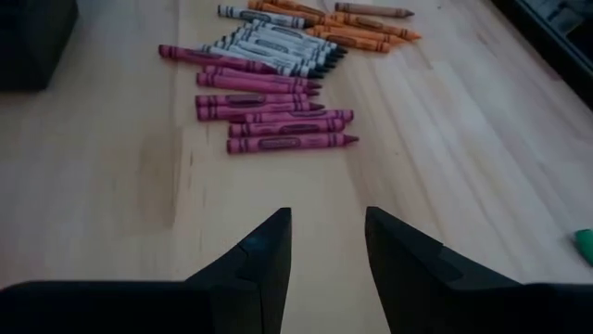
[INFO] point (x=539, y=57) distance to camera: 34 centimetres
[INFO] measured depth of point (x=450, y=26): 34 centimetres
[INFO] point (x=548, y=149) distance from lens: 25 centimetres
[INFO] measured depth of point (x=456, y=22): 35 centimetres
